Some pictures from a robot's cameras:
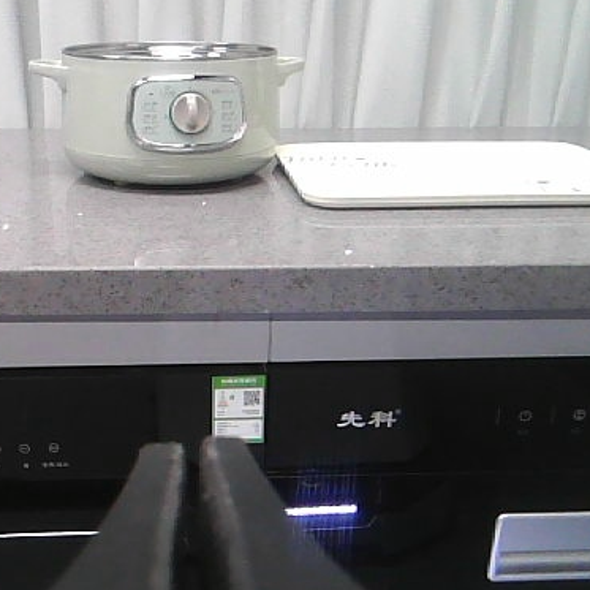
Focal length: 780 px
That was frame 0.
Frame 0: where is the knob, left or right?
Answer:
left
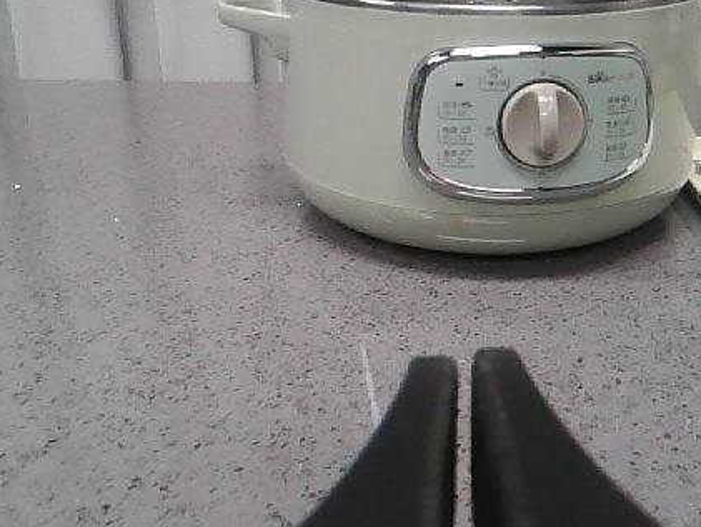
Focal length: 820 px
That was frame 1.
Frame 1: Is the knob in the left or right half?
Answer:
right
